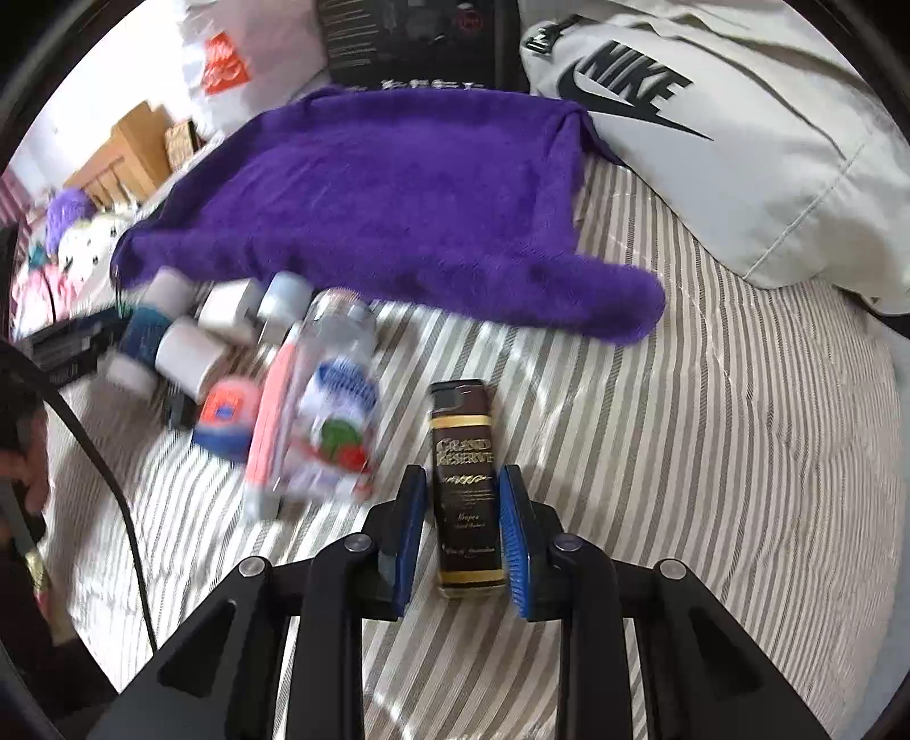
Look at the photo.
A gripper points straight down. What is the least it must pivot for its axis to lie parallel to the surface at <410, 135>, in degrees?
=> 85 deg.
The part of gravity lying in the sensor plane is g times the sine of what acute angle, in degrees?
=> 27 deg.
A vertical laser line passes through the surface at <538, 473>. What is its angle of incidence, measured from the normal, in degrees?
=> 0 deg.
